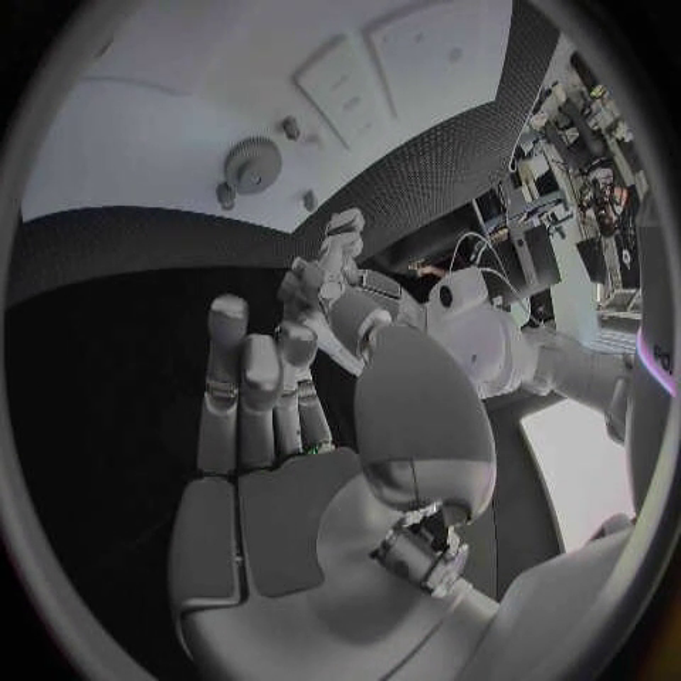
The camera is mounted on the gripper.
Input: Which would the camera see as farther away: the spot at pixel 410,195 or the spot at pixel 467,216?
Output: The spot at pixel 467,216
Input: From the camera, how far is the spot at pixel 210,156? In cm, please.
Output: 12.6 cm
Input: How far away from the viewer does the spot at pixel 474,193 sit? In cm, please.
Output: 44.0 cm
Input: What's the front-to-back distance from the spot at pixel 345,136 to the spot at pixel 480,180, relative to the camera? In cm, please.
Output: 19.1 cm
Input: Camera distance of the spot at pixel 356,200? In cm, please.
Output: 32.9 cm
